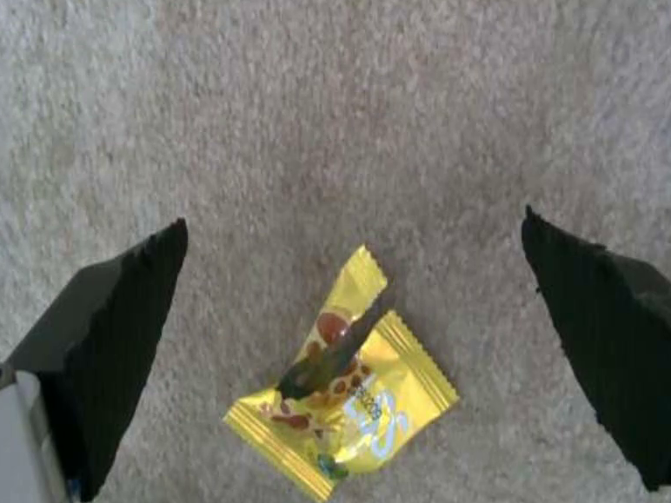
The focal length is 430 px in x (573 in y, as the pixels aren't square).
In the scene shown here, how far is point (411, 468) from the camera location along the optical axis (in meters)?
0.184

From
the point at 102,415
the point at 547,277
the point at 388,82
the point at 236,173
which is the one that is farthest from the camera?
the point at 236,173

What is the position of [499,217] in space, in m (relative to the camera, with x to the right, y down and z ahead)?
(0.056, -0.009, 0.145)

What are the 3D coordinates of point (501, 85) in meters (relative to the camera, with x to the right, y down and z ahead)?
(0.053, -0.040, 0.134)

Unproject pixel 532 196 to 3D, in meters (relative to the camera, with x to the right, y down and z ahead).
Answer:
(0.066, -0.014, 0.141)

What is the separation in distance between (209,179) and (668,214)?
0.524 ft

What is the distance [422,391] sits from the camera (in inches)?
6.40

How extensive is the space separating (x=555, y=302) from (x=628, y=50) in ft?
0.207

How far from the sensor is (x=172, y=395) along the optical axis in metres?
0.210

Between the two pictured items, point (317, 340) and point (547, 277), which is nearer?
point (547, 277)

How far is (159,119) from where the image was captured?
0.169 metres

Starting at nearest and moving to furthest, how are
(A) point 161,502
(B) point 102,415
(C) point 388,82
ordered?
1. (B) point 102,415
2. (C) point 388,82
3. (A) point 161,502

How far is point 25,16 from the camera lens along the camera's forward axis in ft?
0.566

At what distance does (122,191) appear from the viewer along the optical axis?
0.604ft

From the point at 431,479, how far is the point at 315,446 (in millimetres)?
53

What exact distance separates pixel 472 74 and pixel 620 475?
0.409 ft

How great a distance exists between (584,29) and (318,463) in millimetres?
147

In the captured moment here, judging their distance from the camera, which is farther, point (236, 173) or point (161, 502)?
point (161, 502)

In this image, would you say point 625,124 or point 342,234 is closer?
point 625,124

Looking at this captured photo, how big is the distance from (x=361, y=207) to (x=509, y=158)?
5.2cm

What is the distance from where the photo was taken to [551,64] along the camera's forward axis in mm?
129

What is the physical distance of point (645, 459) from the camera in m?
0.082

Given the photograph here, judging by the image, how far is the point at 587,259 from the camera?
9.6 cm
